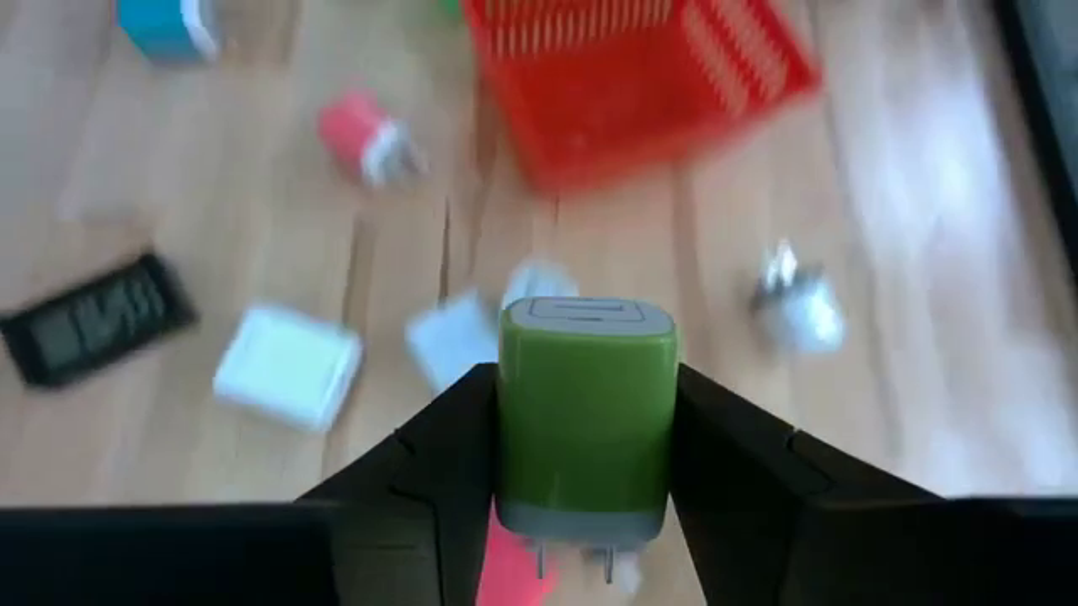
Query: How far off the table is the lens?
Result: 261 millimeters
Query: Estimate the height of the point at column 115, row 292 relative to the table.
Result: 17 millimeters
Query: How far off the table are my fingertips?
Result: 154 millimeters
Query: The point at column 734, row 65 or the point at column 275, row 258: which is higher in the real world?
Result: the point at column 734, row 65
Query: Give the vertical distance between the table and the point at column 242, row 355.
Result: 24 millimeters
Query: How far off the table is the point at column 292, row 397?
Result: 24 millimeters
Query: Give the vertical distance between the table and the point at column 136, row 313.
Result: 17 millimeters
